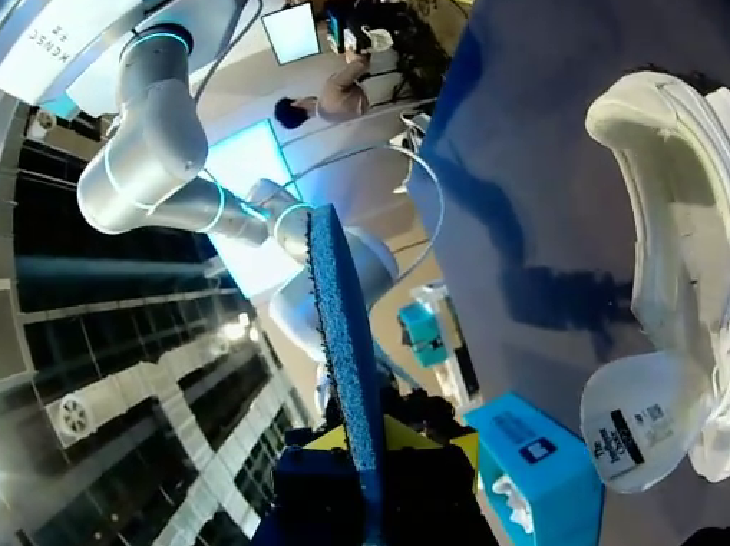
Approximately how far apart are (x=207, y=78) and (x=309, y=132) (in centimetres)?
163.2

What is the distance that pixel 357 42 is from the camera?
152.4 centimetres

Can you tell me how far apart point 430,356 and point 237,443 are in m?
4.89

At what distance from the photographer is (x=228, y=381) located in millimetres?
5259

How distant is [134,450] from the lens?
2.60 metres

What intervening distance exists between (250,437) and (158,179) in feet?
20.22

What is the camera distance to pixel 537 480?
31.6cm

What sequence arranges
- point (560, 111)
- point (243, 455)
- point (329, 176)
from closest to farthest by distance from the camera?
1. point (560, 111)
2. point (329, 176)
3. point (243, 455)

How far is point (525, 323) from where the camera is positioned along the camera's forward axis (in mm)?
486

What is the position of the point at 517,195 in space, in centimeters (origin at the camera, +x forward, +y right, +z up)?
(38.6, 21.5, 11.5)

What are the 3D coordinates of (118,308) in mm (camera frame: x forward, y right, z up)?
(3533, -3834, -442)

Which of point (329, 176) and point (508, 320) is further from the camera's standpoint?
point (329, 176)

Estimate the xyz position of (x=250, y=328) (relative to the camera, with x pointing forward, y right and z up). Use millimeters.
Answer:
(6306, -2549, -1198)

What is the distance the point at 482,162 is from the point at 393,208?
5.782ft

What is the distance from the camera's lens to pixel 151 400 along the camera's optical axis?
337.7 cm

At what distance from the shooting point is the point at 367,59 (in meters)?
1.55

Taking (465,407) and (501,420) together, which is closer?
(501,420)

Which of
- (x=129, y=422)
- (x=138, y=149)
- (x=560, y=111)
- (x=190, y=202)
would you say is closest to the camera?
(x=560, y=111)

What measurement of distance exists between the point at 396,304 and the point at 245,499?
15.798 ft

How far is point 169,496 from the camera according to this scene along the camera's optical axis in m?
2.67

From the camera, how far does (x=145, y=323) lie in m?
3.99

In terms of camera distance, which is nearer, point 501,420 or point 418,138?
point 501,420

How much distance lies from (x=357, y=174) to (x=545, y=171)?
1886 millimetres
